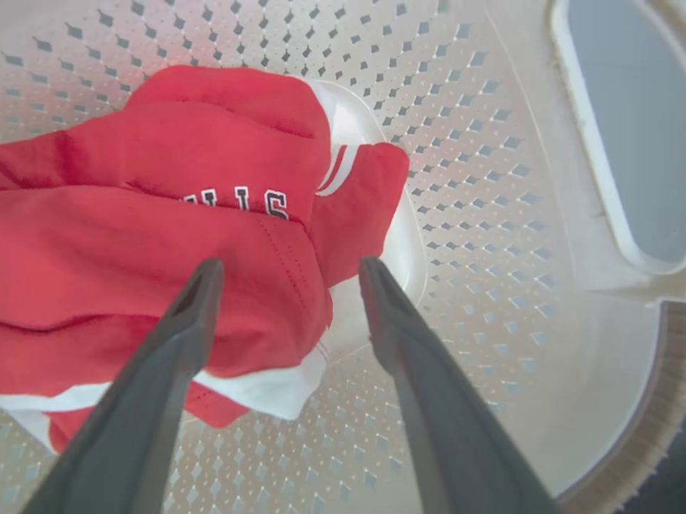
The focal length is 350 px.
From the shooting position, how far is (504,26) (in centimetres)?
15.3

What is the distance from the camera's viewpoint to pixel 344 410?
213 millimetres

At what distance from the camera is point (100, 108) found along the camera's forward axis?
16.4 cm

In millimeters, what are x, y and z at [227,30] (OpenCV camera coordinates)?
(-55, -109, 160)

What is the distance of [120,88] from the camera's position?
6.31 inches

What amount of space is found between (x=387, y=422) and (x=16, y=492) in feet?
0.59

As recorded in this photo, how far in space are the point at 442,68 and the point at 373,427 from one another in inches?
7.73

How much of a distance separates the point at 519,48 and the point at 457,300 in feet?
0.49

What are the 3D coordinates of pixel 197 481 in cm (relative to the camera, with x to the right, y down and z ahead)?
(-7.9, 12.2, 18.5)

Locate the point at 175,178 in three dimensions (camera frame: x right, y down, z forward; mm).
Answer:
(-72, -34, 143)

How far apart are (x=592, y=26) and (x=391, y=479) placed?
19.6 cm

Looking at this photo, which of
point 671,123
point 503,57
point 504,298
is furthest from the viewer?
point 504,298

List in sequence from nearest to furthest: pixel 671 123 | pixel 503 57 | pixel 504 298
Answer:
pixel 671 123, pixel 503 57, pixel 504 298

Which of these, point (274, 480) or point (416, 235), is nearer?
point (274, 480)

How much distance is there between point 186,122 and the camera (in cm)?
14.0

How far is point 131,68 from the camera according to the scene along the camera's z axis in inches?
5.98

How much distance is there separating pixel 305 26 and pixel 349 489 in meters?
0.23

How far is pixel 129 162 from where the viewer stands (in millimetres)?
137

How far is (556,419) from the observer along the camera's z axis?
15.9 cm

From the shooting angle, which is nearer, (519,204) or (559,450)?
(559,450)

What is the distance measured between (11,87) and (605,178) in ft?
0.79

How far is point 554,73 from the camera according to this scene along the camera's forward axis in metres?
0.15
